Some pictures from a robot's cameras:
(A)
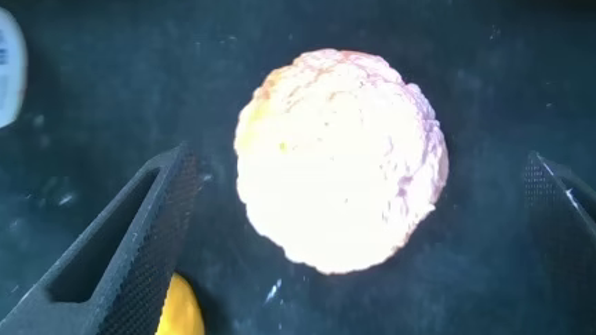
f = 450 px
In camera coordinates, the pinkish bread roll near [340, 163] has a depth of 13.0 cm.
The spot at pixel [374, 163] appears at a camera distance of 12.9 cm.
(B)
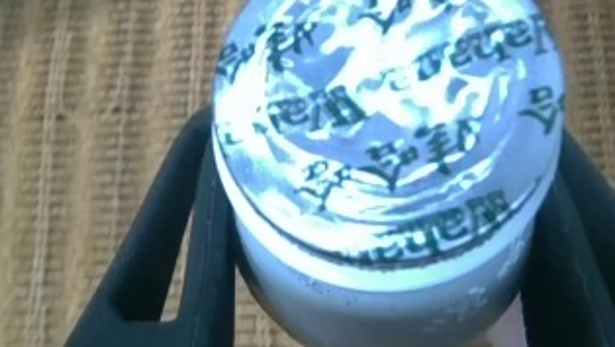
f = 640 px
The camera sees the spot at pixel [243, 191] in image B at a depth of 8.3 cm.
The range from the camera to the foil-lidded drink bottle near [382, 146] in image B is 7.9 cm.
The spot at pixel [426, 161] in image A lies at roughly 13.4 cm from the camera.
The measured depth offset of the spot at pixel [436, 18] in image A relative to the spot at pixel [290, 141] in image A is 3.5 cm.
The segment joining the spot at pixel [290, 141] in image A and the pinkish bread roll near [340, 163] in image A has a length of 1.6 cm.
